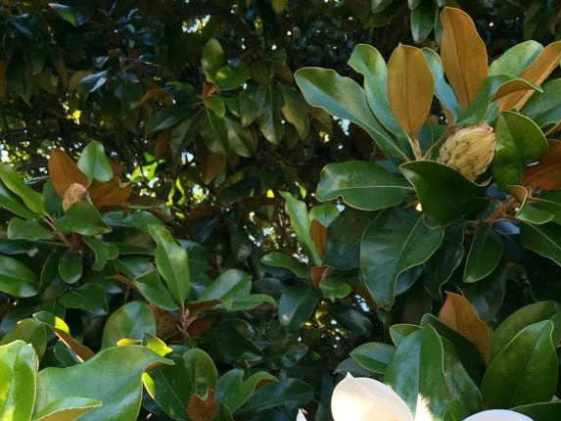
### In this image, which is closer: the point at x=80, y=323 or the point at x=429, y=231?
The point at x=429, y=231, I think.

### How far into the scene is the dried seed pod at x=469, y=150, counting from the camera?
About 111.2cm from the camera.

### Estimate the distance from the camera to the point at x=390, y=207.
Estimated at 118.0cm.

### The point at x=451, y=93 — depth?
That's 122.9cm.

